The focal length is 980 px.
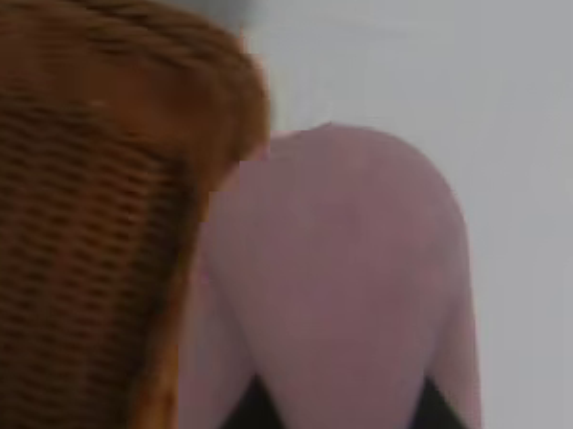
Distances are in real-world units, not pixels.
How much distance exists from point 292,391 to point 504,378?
26.8 cm

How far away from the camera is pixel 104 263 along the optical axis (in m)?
0.369

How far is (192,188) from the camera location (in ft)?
1.187

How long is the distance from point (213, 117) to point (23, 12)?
0.231 feet

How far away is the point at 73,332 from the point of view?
369 millimetres

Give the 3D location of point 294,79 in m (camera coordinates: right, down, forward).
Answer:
(0.003, -0.051, 0.368)

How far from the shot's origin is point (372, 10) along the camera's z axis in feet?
1.200

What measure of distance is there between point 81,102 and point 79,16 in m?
0.054

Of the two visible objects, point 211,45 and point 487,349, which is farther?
point 487,349

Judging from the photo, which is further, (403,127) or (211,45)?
(403,127)

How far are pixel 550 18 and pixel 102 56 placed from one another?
164mm

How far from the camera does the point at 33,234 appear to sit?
0.372m

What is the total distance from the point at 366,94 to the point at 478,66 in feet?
0.140

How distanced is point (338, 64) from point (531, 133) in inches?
3.01

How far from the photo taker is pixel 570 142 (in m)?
0.355

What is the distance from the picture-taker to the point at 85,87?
0.349 m

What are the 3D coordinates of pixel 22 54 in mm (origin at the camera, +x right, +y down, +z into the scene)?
(-92, -56, 345)

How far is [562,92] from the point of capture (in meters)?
0.356

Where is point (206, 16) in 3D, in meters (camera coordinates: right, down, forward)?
(-0.031, -0.076, 0.373)

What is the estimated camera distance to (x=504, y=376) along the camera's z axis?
35.3 centimetres
